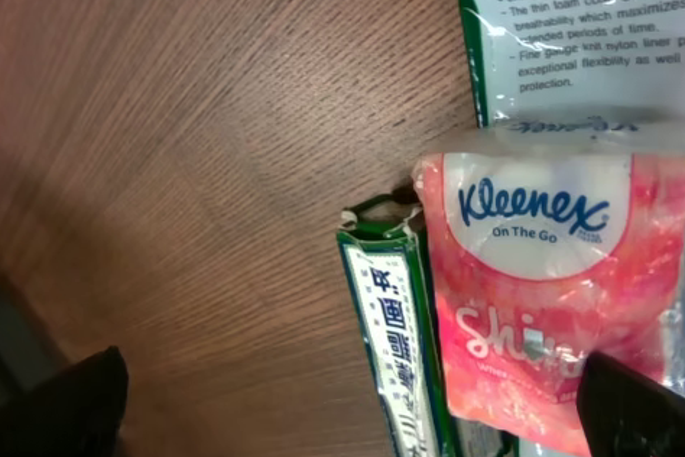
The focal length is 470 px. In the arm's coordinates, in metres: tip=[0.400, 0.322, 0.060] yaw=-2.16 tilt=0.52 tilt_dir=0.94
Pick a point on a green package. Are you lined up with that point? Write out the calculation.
Green package: at (619, 31)
Spot straight below the gripper: (422, 285)
Error right in the picture: about 0.033 m
Error up in the picture: about 0.064 m
Picture right, in the arm's axes = (cos(yaw), sin(yaw)) = (cos(-2.16), sin(-2.16)) = (-0.556, -0.831)
Picture up, in the arm's axes = (-sin(yaw), cos(yaw)) = (0.831, -0.556)
Move = error right * picture right + error up * picture up = 0.033 * (-0.556, -0.831) + 0.064 * (0.831, -0.556) = (0.035, -0.063) m
Target = tip + move = (0.400, 0.322) + (0.035, -0.063) = (0.435, 0.259) m
Distance to move = sqrt(0.035^2 + (-0.063)^2) = 0.072 m
Lined up (within 0.02 m)? 0.072 >= 0.02, so no
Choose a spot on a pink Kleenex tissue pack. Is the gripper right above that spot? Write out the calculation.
Pink Kleenex tissue pack: at (559, 291)
Spot straight below the gripper: (422, 285)
Error right in the picture: about 0.033 m
Error up in the picture: about 0.017 m
Picture right, in the arm's axes = (cos(yaw), sin(yaw)) = (cos(-2.16), sin(-2.16)) = (-0.556, -0.831)
Picture up, in the arm's axes = (-sin(yaw), cos(yaw)) = (0.831, -0.556)
Move = error right * picture right + error up * picture up = 0.033 * (-0.556, -0.831) + 0.017 * (0.831, -0.556) = (-0.004, -0.037) m
Target = tip + move = (0.400, 0.322) + (-0.004, -0.037) = (0.396, 0.285) m
Distance to move = sqrt((-0.004)^2 + (-0.037)^2) = 0.037 m
Lined up (within 0.02 m)? 0.037 >= 0.02, so no
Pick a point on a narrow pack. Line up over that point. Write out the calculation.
Narrow pack: at (392, 334)
Spot straight below the gripper: (422, 285)
Error right in the picture: about -0.009 m
Error up in the picture: about -0.021 m
Picture right, in the arm's axes = (cos(yaw), sin(yaw)) = (cos(-2.16), sin(-2.16)) = (-0.556, -0.831)
Picture up, in the arm's axes = (-sin(yaw), cos(yaw)) = (0.831, -0.556)
Move = error right * picture right + error up * picture up = -0.009 * (-0.556, -0.831) + (-0.021) * (0.831, -0.556) = (-0.012, 0.019) m
Target = tip + move = (0.400, 0.322) + (-0.012, 0.019) = (0.388, 0.341) m
Distance to move = sqrt((-0.012)^2 + 0.019^2) = 0.022 m
Already lined up (within 0.02 m)? 0.022 >= 0.02, so no
